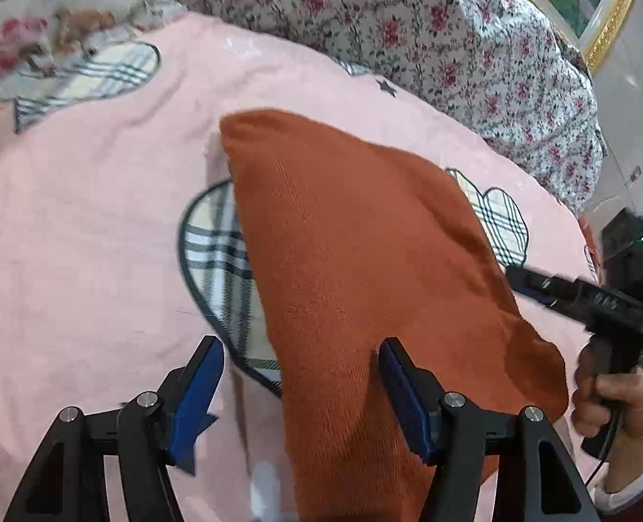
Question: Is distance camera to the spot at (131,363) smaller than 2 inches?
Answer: nope

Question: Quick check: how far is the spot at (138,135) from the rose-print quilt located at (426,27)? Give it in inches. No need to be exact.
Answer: ~19 inches

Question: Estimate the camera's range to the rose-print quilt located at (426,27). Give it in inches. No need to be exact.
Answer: ~14 inches

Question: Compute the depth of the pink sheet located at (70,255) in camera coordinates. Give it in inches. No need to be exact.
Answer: ~5 inches

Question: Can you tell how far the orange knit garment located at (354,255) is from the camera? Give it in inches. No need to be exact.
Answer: ~6 inches

